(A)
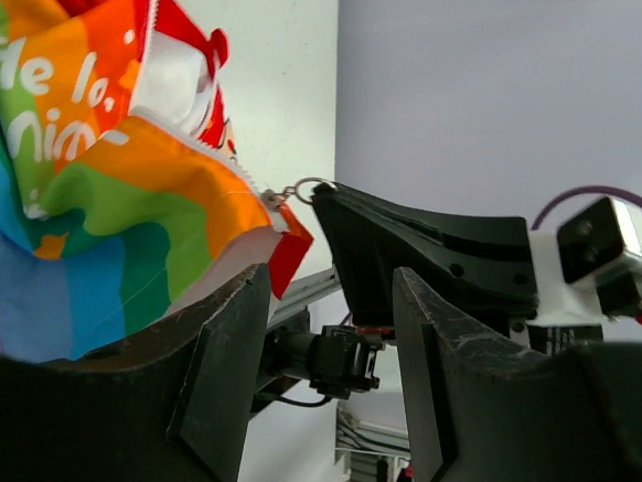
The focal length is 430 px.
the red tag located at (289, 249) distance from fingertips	7.6 centimeters
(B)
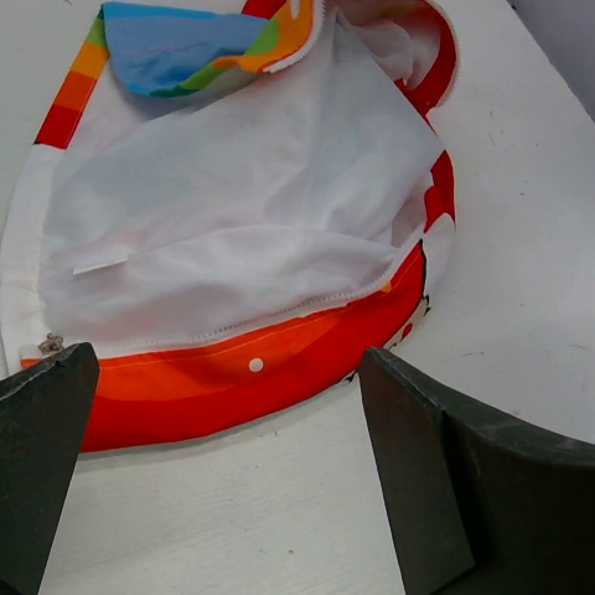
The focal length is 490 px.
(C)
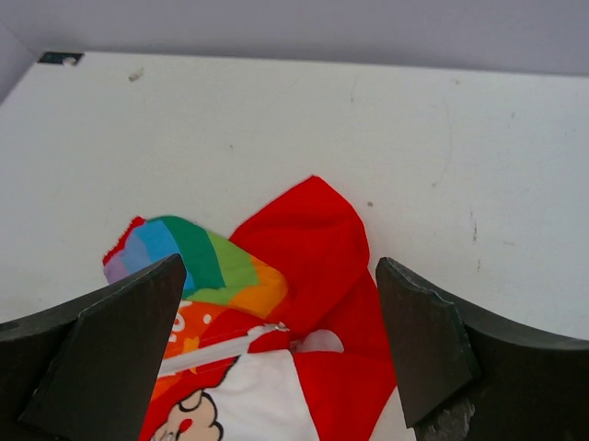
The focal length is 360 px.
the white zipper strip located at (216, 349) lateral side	left
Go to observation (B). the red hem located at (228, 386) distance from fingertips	14.3 centimeters
